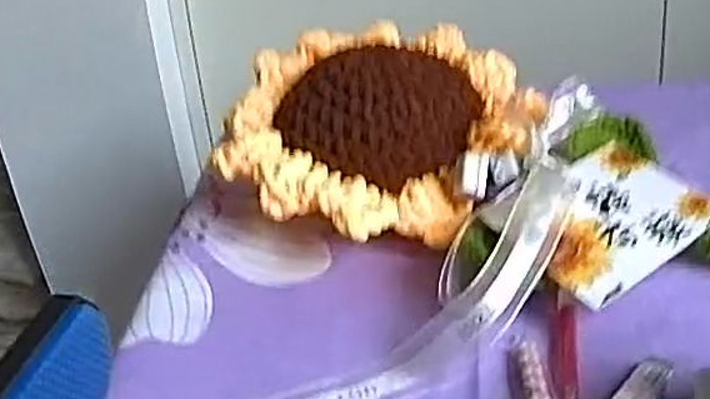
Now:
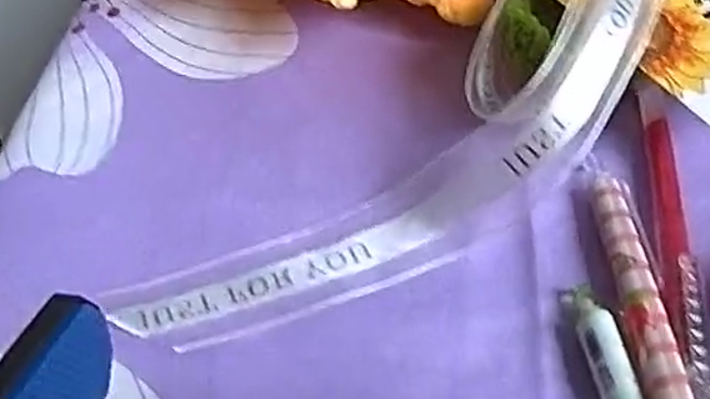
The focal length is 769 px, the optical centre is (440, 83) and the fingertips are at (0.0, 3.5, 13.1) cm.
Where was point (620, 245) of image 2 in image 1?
[529, 380]
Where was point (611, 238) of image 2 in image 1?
[524, 377]
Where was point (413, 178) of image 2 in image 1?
[403, 345]
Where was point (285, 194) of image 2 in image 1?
[323, 355]
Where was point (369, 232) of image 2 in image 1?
[376, 377]
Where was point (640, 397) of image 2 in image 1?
out of view
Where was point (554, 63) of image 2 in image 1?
[488, 269]
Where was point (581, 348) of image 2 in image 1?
out of view
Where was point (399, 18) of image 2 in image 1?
[397, 245]
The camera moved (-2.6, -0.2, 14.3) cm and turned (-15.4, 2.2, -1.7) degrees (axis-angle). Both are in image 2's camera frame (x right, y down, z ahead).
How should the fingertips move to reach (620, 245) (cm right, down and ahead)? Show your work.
In image 1: (529, 380)
Lens distortion: large, but it has little effect on this depth
Corrected for the turn = (529, 380) rotated by (15.4, -2.2, 1.7) degrees = (489, 161)
Shift in x = 489 - 620 = -131 px
Pixels from centre = 489 - 440 = 49 px
Depth = (focal length * move right - pixels from centre * move ahead) / shift = (769 * (-2.6) - 49 * 14.3) / (-131) = (-1999.4 - 700.7) / (-131) = -2700.1 / (-131) = 20.6 cm
Right of the camera ≈ 5.0 cm
Down from the camera ≈ 4.5 cm
Offset = (right, down, depth) - fingertips = (5.0, 4.5, 20.6) - (0.0, 3.5, 13.1) = (5.0, 1.0, 7.5) cm
If I closed now, would that point be between the fingertips? no
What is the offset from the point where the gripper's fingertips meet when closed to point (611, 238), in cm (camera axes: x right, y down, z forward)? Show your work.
In image 1: (524, 377)
Lens distortion: large, but it has little effect on this depth
Corrected for the turn = (524, 377) rotated by (15.4, -2.2, 1.7) degrees = (485, 159)
Shift in x = 485 - 611 = -126 px
Pixels from centre = 485 - 440 = 45 px
Depth = (focal length * move right - pixels from centre * move ahead) / shift = (769 * (-2.6) - 45 * 14.3) / (-126) = (-1999.4 - 643.5) / (-126) = -2642.9 / (-126) = 21.0 cm
Right of the camera ≈ 4.8 cm
Down from the camera ≈ 4.4 cm
Offset = (right, down, depth) - fingertips = (4.8, 4.4, 21.0) - (0.0, 3.5, 13.1) = (4.8, 0.9, 7.9) cm
If I closed now, would that point be between the fingertips? no
